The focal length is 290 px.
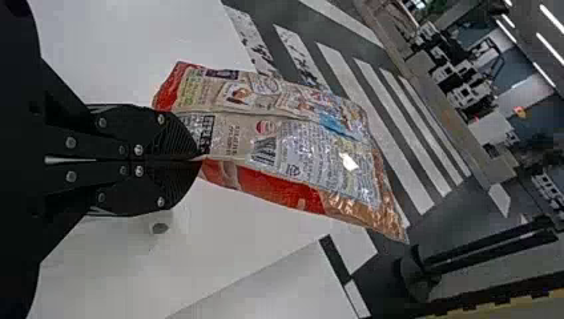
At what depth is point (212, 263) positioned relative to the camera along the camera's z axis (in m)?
0.357

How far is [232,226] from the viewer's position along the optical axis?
40.6cm

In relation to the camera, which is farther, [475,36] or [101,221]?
[475,36]

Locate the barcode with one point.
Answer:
(264, 150)

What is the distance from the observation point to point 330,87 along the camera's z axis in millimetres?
2966

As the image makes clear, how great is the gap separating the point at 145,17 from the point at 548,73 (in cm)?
1324.6

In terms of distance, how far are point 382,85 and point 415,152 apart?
1.216m

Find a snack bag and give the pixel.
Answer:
[286, 142]

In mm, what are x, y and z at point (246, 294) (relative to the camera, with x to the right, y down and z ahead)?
(-57, 196, 414)

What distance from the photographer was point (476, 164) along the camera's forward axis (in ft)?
18.637

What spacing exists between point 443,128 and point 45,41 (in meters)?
6.486

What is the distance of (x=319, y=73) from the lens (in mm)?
2971

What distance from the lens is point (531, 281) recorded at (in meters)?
1.000

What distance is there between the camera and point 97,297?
268 mm

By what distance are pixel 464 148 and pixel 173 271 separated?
6.706 m

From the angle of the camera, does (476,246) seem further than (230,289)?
Yes

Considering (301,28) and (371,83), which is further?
(371,83)

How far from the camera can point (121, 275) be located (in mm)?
289

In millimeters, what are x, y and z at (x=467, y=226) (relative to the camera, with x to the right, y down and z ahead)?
(2246, 850, 3559)
